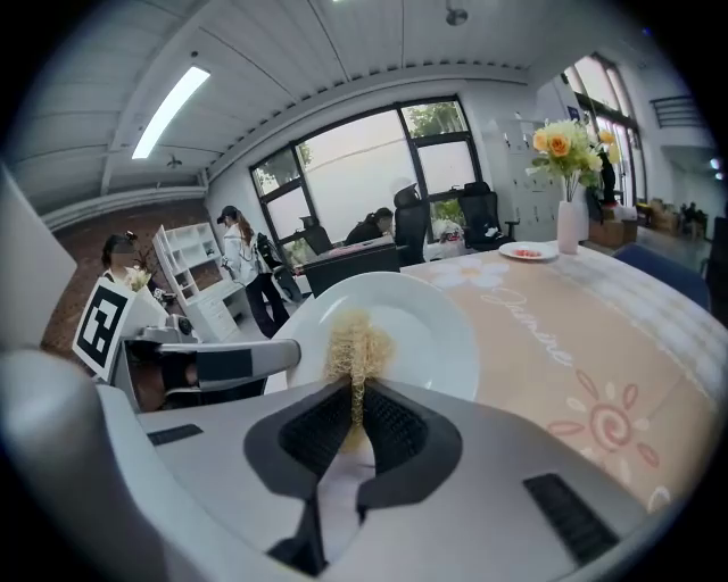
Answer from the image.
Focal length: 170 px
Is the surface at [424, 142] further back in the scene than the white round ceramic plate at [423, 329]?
yep
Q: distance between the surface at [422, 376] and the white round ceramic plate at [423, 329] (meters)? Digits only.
0.036
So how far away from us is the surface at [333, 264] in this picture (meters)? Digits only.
0.352
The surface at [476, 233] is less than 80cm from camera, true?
nope
